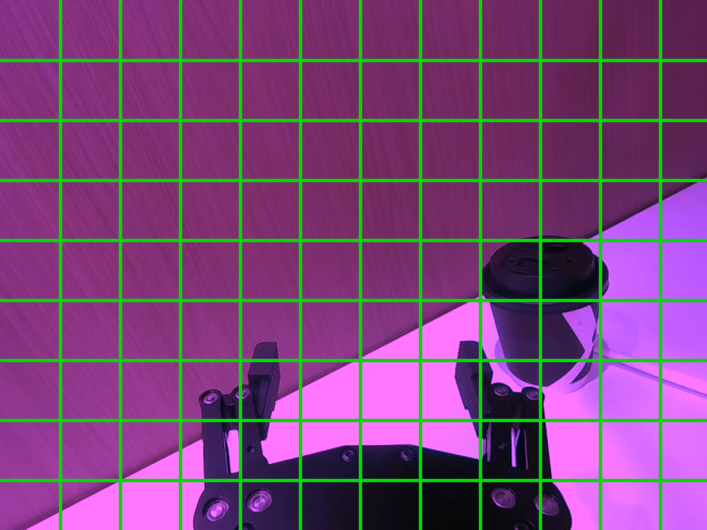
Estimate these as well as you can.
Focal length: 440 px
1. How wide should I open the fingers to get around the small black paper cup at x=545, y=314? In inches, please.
My estimate is 2.9 inches.
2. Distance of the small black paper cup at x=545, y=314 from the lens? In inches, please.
Somewhere near 11.6 inches.
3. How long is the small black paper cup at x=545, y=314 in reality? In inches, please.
I make the small black paper cup at x=545, y=314 about 4.6 inches.
